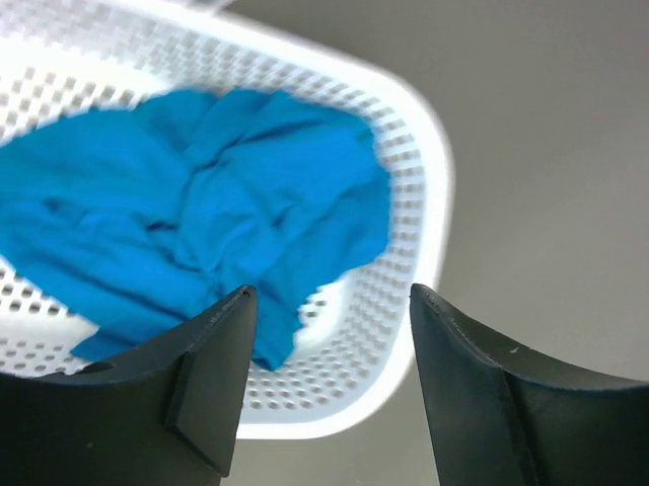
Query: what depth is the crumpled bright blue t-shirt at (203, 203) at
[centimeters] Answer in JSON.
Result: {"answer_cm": 27.0}
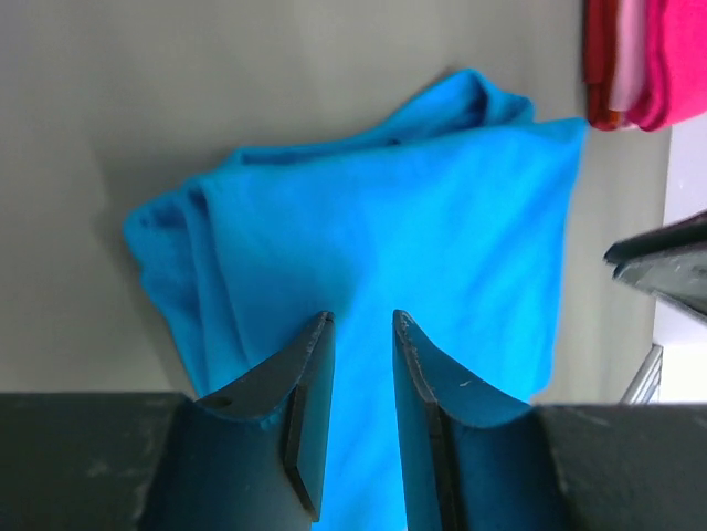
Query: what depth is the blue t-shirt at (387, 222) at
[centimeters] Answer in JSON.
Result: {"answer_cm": 17.1}
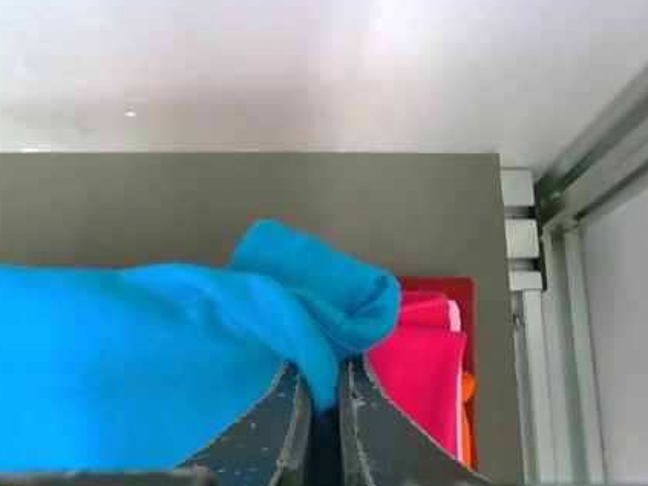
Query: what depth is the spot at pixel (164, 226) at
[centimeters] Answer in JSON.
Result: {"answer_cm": 30.0}
